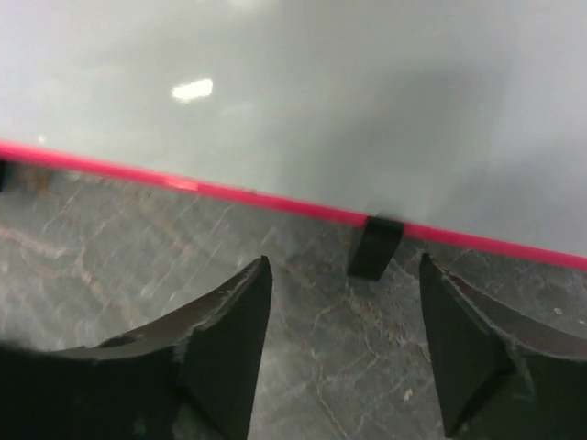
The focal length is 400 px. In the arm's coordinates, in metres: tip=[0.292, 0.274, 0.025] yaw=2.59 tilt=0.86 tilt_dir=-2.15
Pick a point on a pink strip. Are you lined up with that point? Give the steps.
Pink strip: pixel (7, 150)
Going straight down, the gripper lands at: (345, 260)
Gap right in the image ≈ -0.117 m
Gap up in the image ≈ 0.042 m
Image right, in the arm's axes = (cos(yaw), sin(yaw)) = (cos(2.59), sin(2.59)) = (-0.852, 0.524)
Image up, in the arm's axes = (-sin(yaw), cos(yaw)) = (-0.524, -0.852)
Move = gap right * image right + gap up * image up = -0.117 * (-0.852, 0.524) + 0.042 * (-0.524, -0.852) = (0.078, -0.097) m
Goal = tip + move = (0.292, 0.274) + (0.078, -0.097) = (0.370, 0.177) m
Length of the move = sqrt(0.078^2 + (-0.097)^2) = 0.124 m
Lined up (within 0.02 m)? 0.124 >= 0.02, so no
